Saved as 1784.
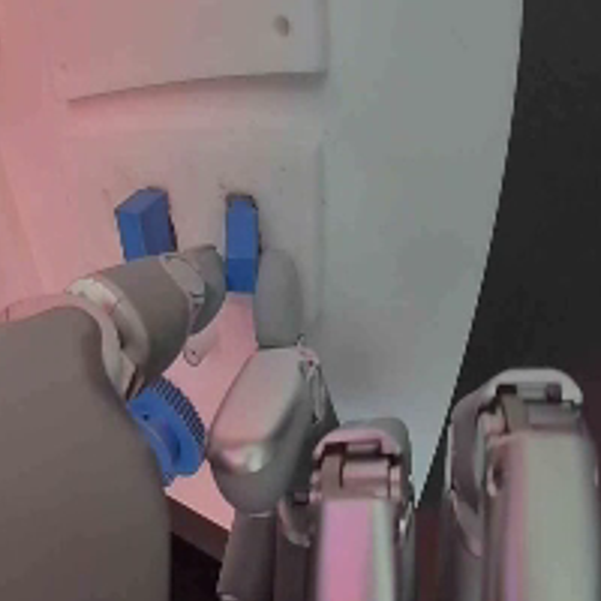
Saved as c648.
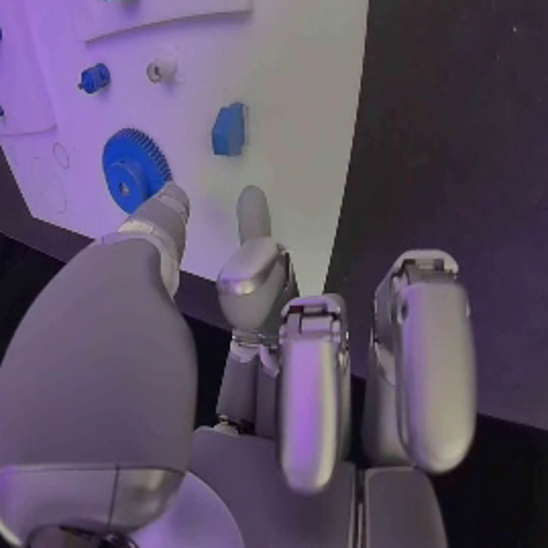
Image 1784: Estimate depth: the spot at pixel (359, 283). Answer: 14.2 centimetres
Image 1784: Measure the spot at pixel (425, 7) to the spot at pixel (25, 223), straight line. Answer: 21.7 centimetres
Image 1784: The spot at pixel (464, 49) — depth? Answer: 9.8 centimetres
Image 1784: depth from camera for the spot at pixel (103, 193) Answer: 16.0 centimetres
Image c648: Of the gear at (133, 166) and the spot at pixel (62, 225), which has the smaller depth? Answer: the gear at (133, 166)
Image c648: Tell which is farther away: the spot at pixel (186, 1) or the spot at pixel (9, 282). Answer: the spot at pixel (9, 282)
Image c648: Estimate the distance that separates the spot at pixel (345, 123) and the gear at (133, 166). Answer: 13.8 centimetres
